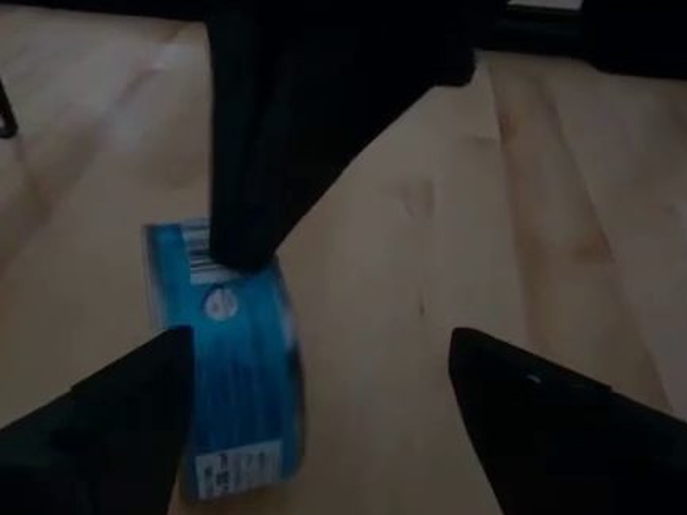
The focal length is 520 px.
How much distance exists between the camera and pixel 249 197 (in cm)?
11.8

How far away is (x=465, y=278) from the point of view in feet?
0.842

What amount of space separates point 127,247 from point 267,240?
6.06 inches

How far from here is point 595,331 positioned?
24.0cm

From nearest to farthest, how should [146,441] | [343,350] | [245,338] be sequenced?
[146,441] → [245,338] → [343,350]

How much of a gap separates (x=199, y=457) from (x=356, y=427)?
0.084 meters

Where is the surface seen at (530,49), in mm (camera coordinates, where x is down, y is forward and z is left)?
(-184, 477, -163)

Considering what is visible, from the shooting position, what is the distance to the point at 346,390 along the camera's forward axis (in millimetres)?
202

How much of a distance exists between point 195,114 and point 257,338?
27.4 cm

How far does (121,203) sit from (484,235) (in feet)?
0.650

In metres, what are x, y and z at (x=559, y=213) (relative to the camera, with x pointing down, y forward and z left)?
(-0.025, 0.304, -0.120)

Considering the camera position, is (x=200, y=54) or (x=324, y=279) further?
(x=200, y=54)

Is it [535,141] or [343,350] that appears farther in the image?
[535,141]

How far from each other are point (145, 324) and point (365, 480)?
111 millimetres

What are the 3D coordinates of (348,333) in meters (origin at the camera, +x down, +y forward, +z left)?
(0.033, 0.224, -0.001)

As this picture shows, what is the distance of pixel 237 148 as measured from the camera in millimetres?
116

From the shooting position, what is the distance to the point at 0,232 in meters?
0.246

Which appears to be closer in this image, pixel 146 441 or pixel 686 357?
pixel 146 441

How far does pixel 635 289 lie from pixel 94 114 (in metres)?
0.341

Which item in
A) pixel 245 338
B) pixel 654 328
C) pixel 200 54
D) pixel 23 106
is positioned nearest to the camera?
pixel 245 338

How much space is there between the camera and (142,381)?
74 millimetres

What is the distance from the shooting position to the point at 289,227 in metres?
0.126

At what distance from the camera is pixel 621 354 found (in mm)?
233
